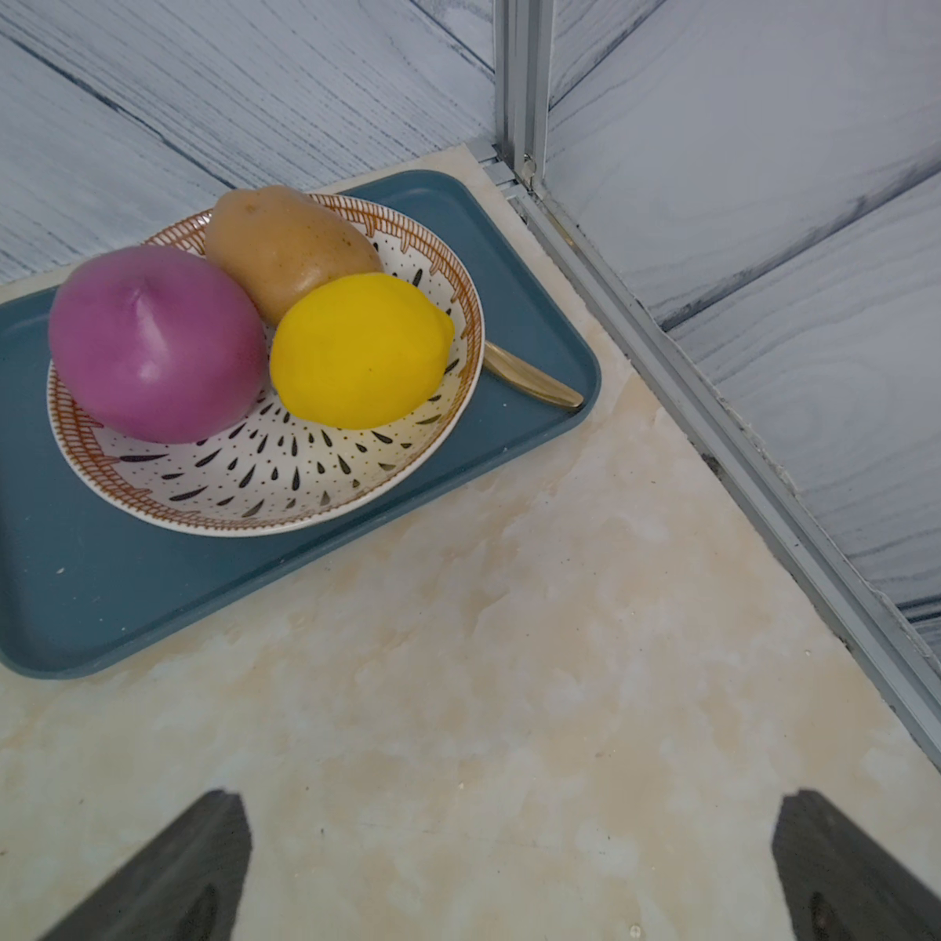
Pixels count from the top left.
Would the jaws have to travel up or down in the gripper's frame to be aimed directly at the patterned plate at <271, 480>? To aim directly at the patterned plate at <271, 480>, the end effector must shift, in its own frame, down.
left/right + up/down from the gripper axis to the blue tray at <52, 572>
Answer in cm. To center the blue tray at <52, 572> on the tool axis, the gripper moves 22.1 centimetres left and 5.2 centimetres down.
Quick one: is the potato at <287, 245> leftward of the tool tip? yep
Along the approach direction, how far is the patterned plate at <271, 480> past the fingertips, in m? 0.163 metres forward.
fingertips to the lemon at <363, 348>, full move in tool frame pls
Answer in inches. In the end effector's frame, the offset from the fingertips to the lemon at <363, 348> is 2.8 inches left, 1.5 inches up and 6.3 inches forward.
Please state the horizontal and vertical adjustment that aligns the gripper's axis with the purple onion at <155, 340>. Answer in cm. To center the purple onion at <155, 340> on the tool axis, the gripper moves 15.1 centimetres left and 4.3 centimetres up.
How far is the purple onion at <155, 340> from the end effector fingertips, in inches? The fingertips are 8.5 inches from the purple onion at <155, 340>.
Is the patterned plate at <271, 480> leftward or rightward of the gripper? Left, no doubt.
